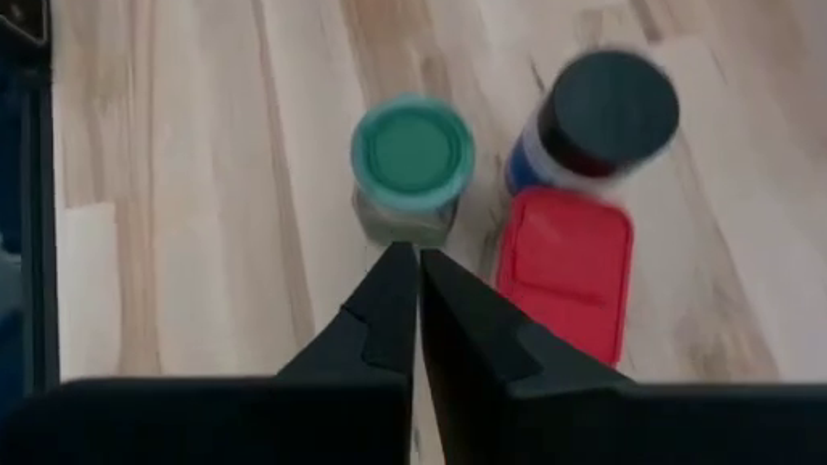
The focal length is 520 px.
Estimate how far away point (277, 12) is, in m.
0.331
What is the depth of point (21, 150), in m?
0.317
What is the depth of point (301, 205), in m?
0.296
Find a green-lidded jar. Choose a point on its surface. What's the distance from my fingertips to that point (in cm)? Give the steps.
Where the fingertips would meet: at (418, 267), depth ≈ 10.9 cm
Green-lidded jar: at (411, 135), depth ≈ 19.0 cm
Forward = object depth - fingertip depth = 19.0 - 10.9 = 8.1 cm
Right of the fingertips ≈ 0.5 cm
Down from the fingertips ≈ -3.4 cm
Distance = √(forward² + right² + down²) = √(8.1² + 0.5² + (-3.4)²) = 8.8 cm
